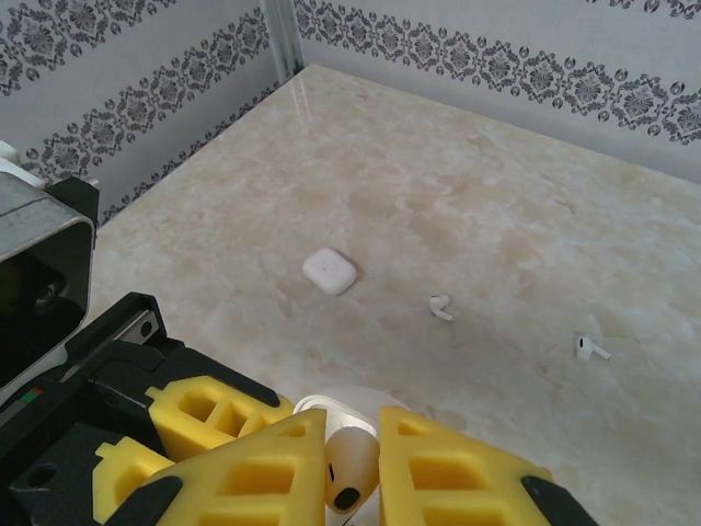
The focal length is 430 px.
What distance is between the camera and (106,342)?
0.151 meters

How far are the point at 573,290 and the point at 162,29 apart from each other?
646mm

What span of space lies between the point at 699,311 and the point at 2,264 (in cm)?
54.4

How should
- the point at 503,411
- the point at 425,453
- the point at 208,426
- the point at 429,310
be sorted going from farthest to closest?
the point at 429,310
the point at 503,411
the point at 208,426
the point at 425,453

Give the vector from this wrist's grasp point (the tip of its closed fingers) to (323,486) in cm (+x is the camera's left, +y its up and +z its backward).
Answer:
(0.5, 0.3, 3.0)

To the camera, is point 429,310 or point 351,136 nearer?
point 429,310

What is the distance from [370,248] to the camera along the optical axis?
52.2 cm

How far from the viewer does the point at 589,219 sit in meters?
0.510

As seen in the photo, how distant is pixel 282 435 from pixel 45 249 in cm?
6.4

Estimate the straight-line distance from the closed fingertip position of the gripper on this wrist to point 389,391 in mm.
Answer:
335

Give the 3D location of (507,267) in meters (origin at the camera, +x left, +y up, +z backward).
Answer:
(-0.176, 0.000, -0.483)

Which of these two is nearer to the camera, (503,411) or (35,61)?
(503,411)

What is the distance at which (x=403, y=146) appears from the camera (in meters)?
0.624

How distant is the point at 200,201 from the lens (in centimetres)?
60.5

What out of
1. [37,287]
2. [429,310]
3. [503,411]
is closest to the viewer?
[37,287]

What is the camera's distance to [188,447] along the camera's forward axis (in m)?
0.126

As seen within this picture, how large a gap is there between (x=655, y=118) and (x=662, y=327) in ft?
0.871

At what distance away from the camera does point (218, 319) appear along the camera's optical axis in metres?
0.486

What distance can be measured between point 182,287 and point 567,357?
0.431 metres

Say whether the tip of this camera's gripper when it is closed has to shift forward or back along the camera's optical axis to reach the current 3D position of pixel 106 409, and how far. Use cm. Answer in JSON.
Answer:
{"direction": "forward", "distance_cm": 3.8}

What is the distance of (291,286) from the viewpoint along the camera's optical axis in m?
0.502

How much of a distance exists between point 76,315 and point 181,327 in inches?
15.54

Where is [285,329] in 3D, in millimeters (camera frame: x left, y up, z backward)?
(71, -67, -469)

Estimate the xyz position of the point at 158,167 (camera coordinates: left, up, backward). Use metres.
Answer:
(0.316, 0.165, -0.704)

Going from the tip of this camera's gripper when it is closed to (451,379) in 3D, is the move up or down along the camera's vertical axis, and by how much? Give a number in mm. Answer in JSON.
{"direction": "down", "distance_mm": 73}

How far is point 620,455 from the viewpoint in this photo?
362 millimetres

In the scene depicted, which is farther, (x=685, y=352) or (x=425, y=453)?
(x=685, y=352)
